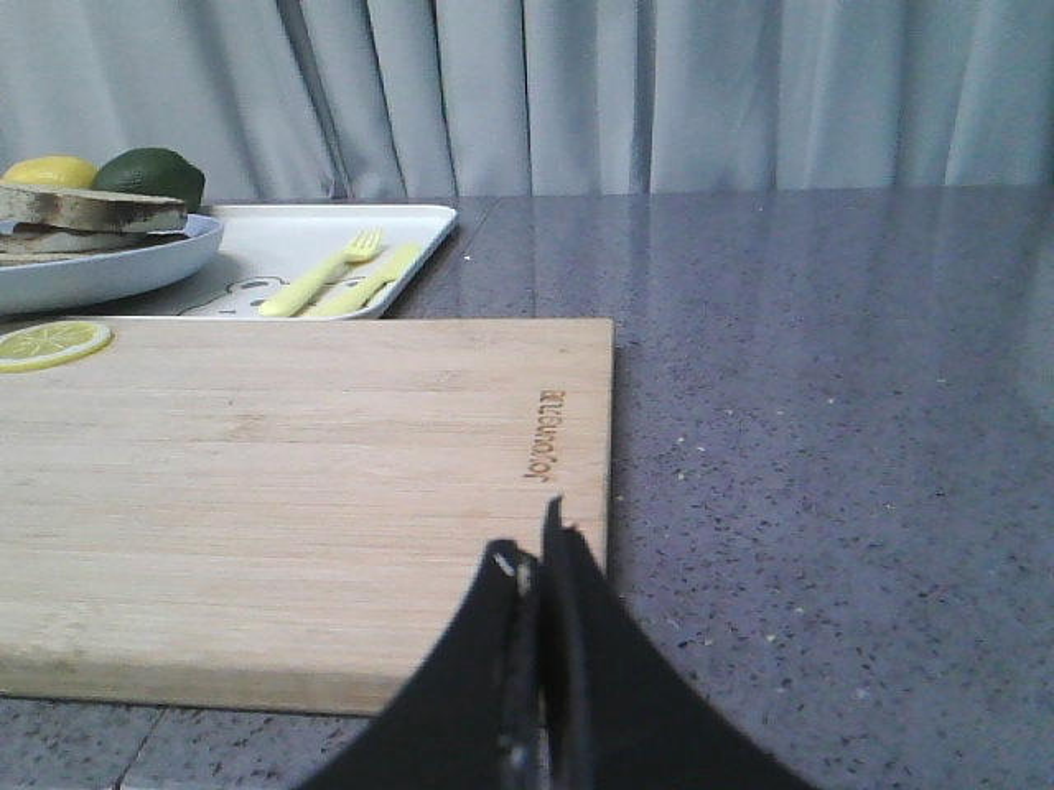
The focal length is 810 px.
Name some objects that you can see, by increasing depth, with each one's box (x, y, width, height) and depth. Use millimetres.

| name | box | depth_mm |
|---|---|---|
| wooden cutting board | [0, 318, 613, 395] | 266 |
| lemon slice | [0, 319, 112, 55] | 397 |
| bread slice | [0, 181, 188, 51] | 468 |
| yellow fork | [259, 229, 123, 89] | 475 |
| yellow knife | [303, 244, 119, 74] | 480 |
| bread slice | [0, 224, 147, 29] | 487 |
| white tray | [105, 204, 351, 115] | 610 |
| yellow lemon | [0, 155, 97, 34] | 641 |

